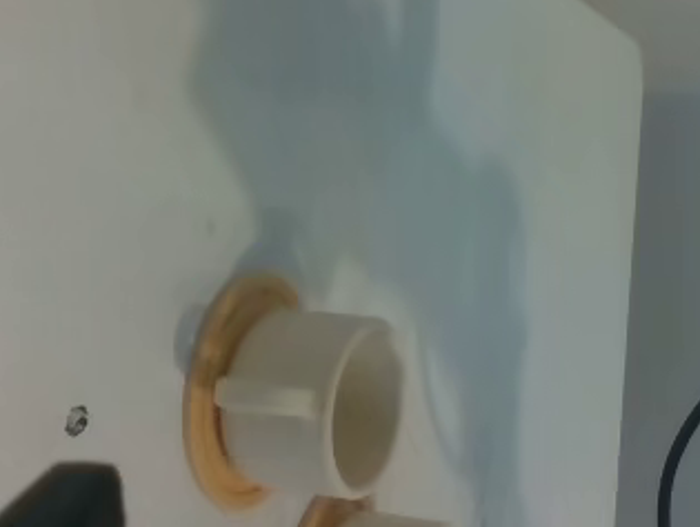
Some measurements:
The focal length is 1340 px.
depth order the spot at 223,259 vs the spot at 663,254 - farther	spot at 663,254
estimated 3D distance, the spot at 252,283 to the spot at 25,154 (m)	0.109
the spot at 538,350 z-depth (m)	0.653
